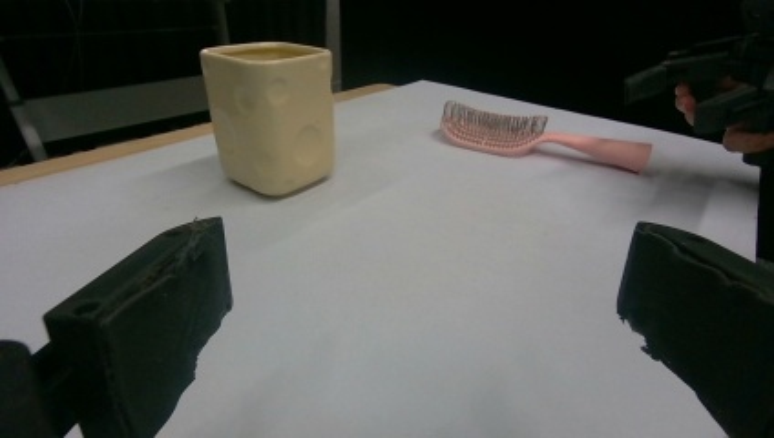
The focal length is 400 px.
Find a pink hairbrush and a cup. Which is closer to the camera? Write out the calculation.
Pink hairbrush: at (490, 132), depth ≈ 45.4 cm
Cup: at (267, 77), depth ≈ 27.6 cm
Compare the depths: 27.6 < 45.4
Closer to the camera: cup
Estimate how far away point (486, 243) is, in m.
0.290
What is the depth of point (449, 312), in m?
0.228
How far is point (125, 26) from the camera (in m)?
1.437
